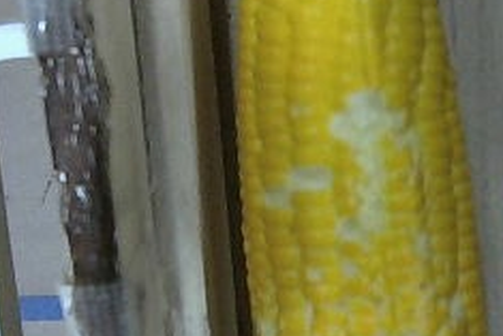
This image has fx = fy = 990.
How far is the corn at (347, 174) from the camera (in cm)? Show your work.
Physical size ≈ 4.6 cm
Edges: (242, 185), (466, 162)
Size in the image = √((466 − 242)² + (185 − 162)²) = 225 px
Distance from the camera = focal length × physical size / size in the image = 990 × 4.6 / 225 = 20.2 cm
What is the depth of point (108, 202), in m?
0.175
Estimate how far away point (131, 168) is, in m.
0.185
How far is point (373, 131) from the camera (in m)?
0.188
